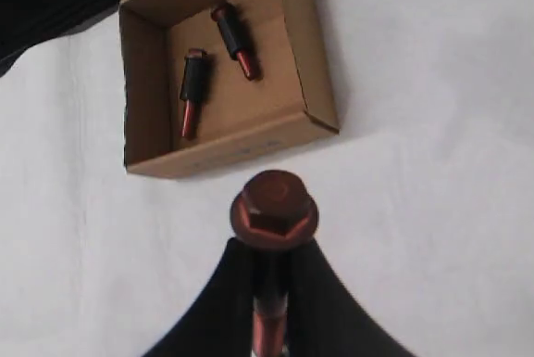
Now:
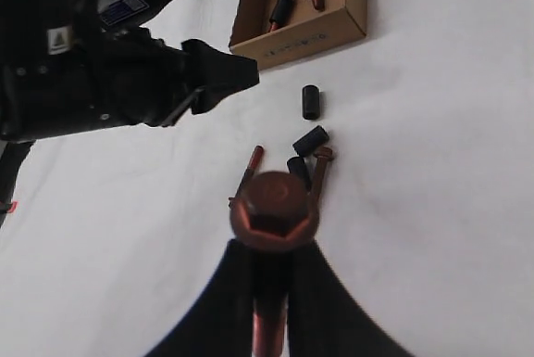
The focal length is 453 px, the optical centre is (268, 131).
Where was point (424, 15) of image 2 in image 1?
[428, 100]
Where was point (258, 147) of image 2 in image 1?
hidden
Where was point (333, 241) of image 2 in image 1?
out of view
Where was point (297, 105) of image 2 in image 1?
hidden
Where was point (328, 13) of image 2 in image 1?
[278, 122]
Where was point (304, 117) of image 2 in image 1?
hidden
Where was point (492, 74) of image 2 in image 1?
out of view
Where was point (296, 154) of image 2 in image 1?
hidden
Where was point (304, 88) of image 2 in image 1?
hidden
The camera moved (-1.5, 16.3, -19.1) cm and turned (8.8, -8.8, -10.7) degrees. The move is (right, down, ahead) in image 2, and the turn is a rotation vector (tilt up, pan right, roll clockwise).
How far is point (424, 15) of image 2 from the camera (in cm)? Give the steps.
Match in image 1: (428, 100)
Lens distortion: small
Corrected for the turn = (428, 100) rotated by (-8.8, 8.8, 10.7) degrees = (509, 209)
Parallax in y = 209 − 15 = 194 px
Pixels from centre = 209 − 131 = 78 px
Depth = (focal length × move down − pixels from centre × move ahead) / parallax = (453 × 16.3 − 78 × (-19.1)) / 194 = (7383.9 − (-1489.8)) / 194 = 8873.7 / 194 = 45.7 cm
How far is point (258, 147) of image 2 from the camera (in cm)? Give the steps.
Match in image 1: hidden, so can't triangulate
Depth by eye ≈ 50.0 cm
